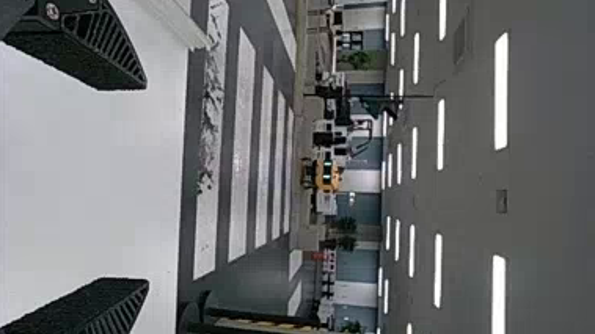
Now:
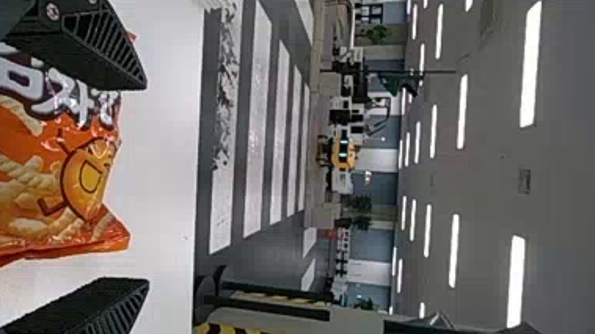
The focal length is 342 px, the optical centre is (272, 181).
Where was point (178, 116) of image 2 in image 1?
[162, 151]
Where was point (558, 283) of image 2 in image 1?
[538, 301]
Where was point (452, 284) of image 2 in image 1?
[438, 304]
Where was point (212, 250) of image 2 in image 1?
[196, 275]
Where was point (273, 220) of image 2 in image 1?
[258, 243]
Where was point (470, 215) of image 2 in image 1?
[452, 235]
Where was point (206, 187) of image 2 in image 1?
[190, 212]
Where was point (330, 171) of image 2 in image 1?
[314, 193]
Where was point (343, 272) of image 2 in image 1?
[329, 294]
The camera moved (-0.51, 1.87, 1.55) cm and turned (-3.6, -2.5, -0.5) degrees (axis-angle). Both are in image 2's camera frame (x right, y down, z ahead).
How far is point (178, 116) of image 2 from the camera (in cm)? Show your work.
Match in image 1: (162, 151)
Lens distortion: small
With the camera's turn undone = (162, 151) rotated by (3.6, 2.5, 0.5) degrees = (178, 129)
Shift in y = 129 - 116 = 13 px
Pixels from centre = 129 - 181 = -52 px
Depth = (focal length * move down - pixels from centre * move ahead) / shift = (342 * 1.87 - (-52) * 1.55) / 13 = (639.54 - (-80.6)) / 13 = 720.14 / 13 = 55.4 cm
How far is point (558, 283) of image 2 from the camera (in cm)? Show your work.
Match in image 1: (538, 301)
Lens distortion: small
With the camera's turn undone = (538, 301) rotated by (3.6, 2.5, 0.5) degrees = (556, 284)
Shift in x = 556 - 558 = -2 px, too small to triangulate
Estimated depth ≈ 283.8 cm
